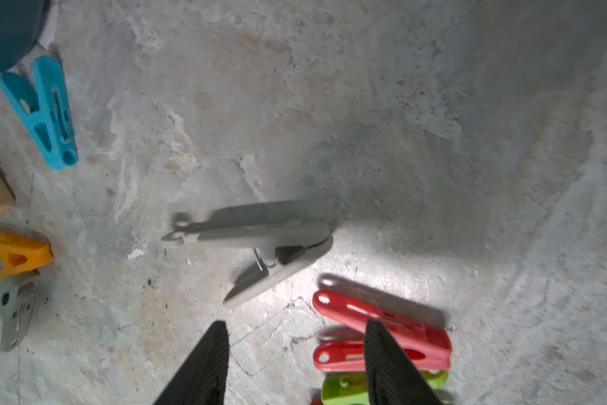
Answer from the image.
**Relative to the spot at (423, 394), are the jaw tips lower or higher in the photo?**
higher

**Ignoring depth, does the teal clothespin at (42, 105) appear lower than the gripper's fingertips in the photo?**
nope

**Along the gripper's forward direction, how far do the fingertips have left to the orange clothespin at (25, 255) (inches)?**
2.4 inches

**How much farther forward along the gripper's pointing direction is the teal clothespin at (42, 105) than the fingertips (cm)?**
7.0 centimetres

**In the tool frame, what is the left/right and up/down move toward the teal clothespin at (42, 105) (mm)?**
left by 116 millimetres / up by 54 millimetres

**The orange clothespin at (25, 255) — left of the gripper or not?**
yep

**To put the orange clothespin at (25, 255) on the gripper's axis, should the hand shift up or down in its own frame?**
down

